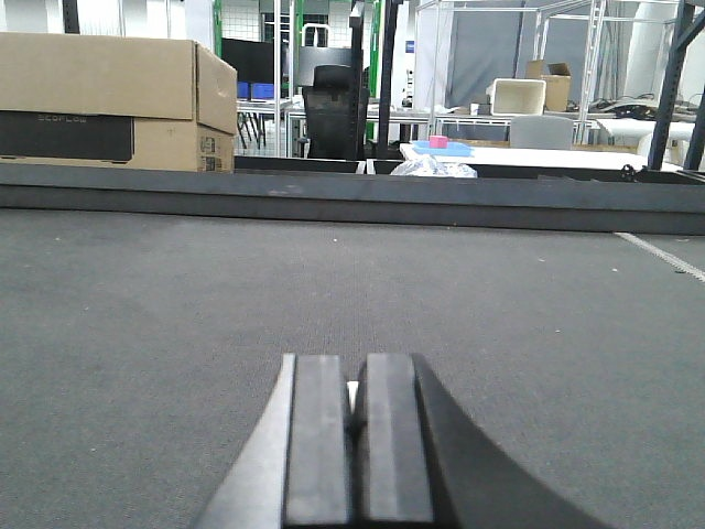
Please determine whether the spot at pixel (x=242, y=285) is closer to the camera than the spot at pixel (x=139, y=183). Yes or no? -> yes
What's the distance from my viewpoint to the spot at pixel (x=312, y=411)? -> 0.093 meters
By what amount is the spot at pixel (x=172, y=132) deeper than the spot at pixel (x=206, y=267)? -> 0.218 meters
